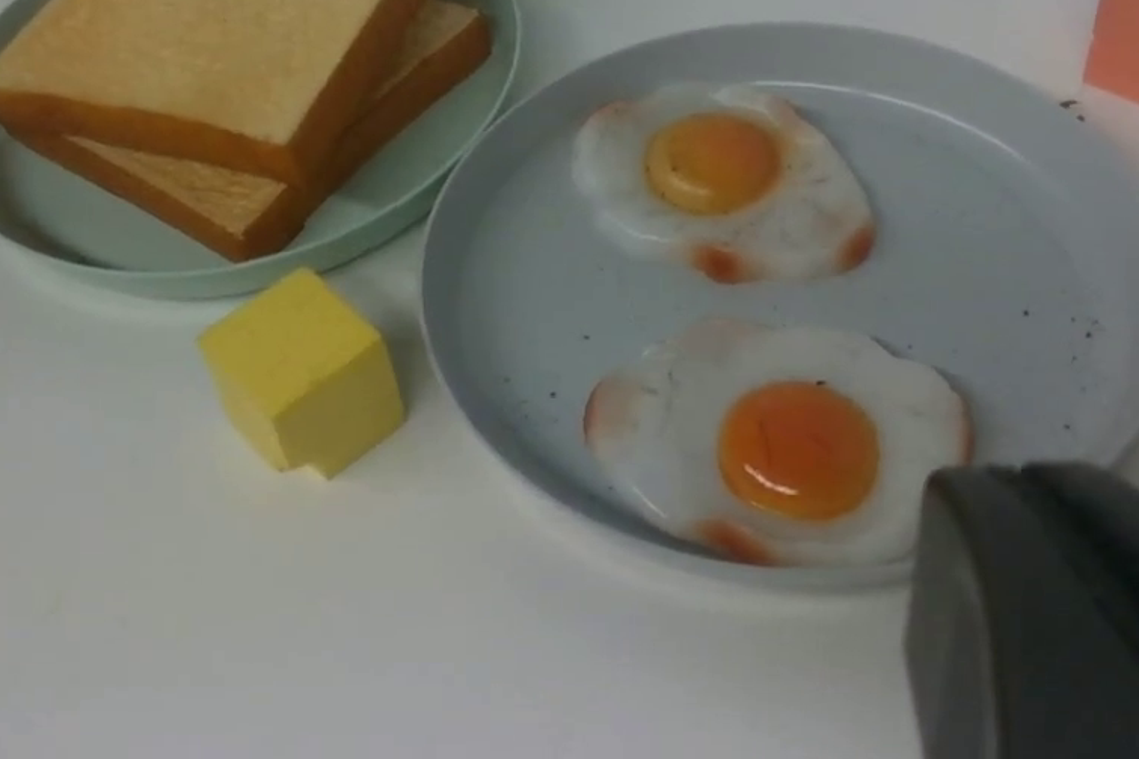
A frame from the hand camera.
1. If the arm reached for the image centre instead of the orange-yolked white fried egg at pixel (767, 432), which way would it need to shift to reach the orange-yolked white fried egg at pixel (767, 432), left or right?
right
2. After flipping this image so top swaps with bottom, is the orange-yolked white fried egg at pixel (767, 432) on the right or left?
right
